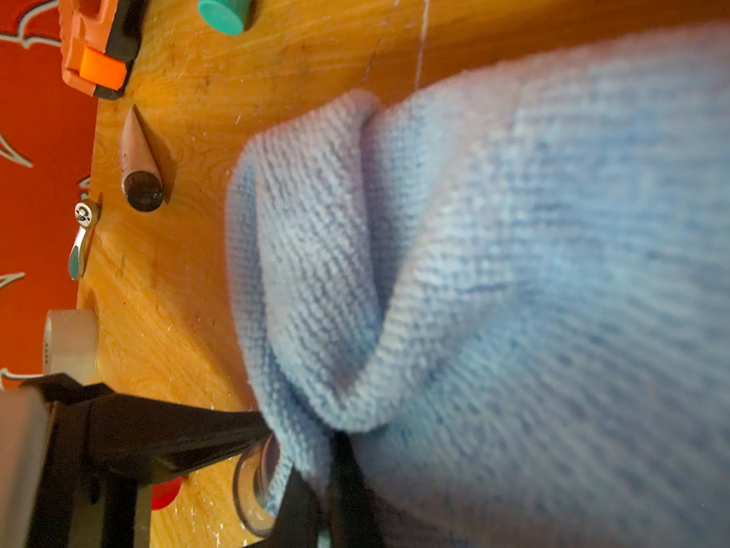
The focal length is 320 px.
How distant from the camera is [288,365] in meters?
0.079

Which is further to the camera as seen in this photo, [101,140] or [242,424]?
[101,140]

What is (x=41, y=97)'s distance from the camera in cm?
41.3

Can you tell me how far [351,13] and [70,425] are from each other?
0.607 feet

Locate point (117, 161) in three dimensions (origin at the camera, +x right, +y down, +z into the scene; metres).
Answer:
(-0.309, -0.131, 0.360)

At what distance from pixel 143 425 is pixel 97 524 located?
2.8cm

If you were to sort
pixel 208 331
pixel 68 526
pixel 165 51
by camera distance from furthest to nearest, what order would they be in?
pixel 165 51, pixel 208 331, pixel 68 526

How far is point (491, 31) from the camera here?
0.107 m

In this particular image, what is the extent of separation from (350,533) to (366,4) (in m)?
0.172

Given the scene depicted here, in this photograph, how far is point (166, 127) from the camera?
0.268 meters

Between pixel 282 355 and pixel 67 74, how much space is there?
44.1 cm

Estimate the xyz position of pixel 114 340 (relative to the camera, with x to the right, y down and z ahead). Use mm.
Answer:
(-293, 73, 341)

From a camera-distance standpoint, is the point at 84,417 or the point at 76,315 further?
the point at 76,315

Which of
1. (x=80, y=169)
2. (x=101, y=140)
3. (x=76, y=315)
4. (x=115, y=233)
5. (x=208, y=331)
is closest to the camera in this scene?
(x=208, y=331)

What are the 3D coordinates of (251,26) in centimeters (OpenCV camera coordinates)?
(-7.2, -14.5, 19.0)

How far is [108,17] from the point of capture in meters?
0.281

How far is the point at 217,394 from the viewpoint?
201 mm

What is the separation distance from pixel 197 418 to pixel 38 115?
58.8 cm

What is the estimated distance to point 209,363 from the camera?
0.208 metres

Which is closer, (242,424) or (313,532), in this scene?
(313,532)

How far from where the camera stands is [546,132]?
5.3cm

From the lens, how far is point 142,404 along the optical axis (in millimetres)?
109

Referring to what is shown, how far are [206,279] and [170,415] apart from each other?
0.392 feet
